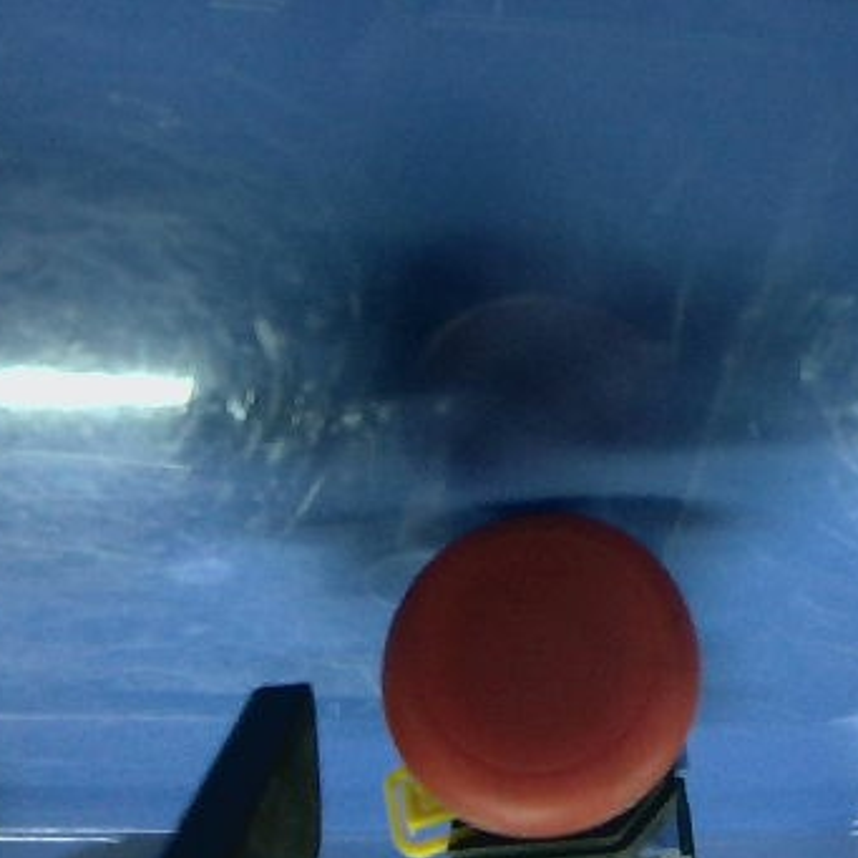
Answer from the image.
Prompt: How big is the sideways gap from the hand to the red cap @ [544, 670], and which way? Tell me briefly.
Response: The side-to-side move that centers the gripper on the red cap @ [544, 670] is 16 mm left.

